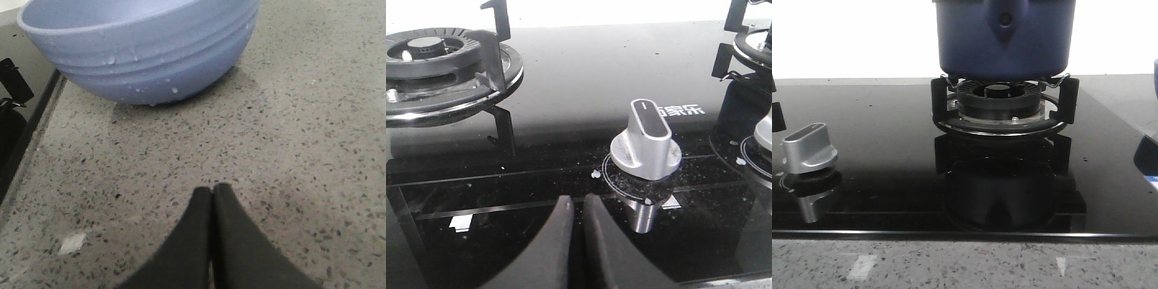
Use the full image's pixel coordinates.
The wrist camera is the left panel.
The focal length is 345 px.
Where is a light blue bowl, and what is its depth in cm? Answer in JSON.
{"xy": [145, 25], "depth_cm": 15.4}
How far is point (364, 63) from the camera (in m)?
0.220
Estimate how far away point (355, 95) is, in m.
0.197
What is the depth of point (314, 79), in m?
0.218
